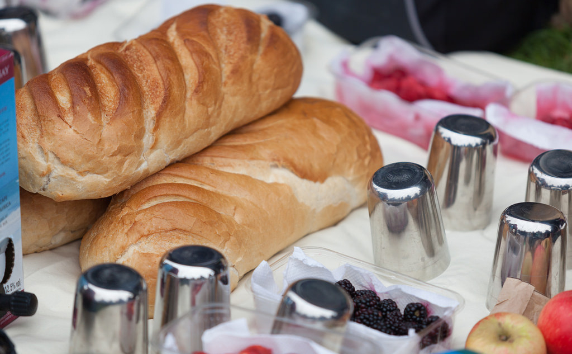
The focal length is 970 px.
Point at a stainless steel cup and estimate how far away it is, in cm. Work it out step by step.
Position in the image: (406, 221)
Edges: (391, 164), (422, 279)
Apparent span = sqrt((422 - 391)^2 + (279 - 164)^2) = 119 px
Real span ≈ 10.9 cm
Depth = focal length * real span / apparent span = 970 * 10.9 / 119 = 88.8 cm
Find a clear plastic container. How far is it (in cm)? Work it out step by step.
Position in the image: (254, 335)
Edges: (155, 333), (383, 352)
Apparent span = sqrt((383 - 155)^2 + (352 - 333)^2) = 229 px
Real span ≈ 17.0 cm
Depth = focal length * real span / apparent span = 970 * 17.0 / 229 = 72.0 cm
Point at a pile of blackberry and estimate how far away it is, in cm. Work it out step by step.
Position in the image: (393, 315)
Edges: (335, 283), (448, 335)
Apparent span = sqrt((448 - 335)^2 + (335 - 283)^2) = 124 px
Real span ≈ 9.9 cm
Depth = focal length * real span / apparent span = 970 * 9.9 / 124 = 77.4 cm
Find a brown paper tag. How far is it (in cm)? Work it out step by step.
Position in the image: (520, 300)
Edges: (499, 293), (543, 305)
Apparent span = sqrt((543 - 499)^2 + (305 - 293)^2) = 46 px
Real span ≈ 3.9 cm
Depth = focal length * real span / apparent span = 970 * 3.9 / 46 = 82.2 cm
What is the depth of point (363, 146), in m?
1.018
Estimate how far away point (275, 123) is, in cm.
99.1
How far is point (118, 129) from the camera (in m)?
0.828
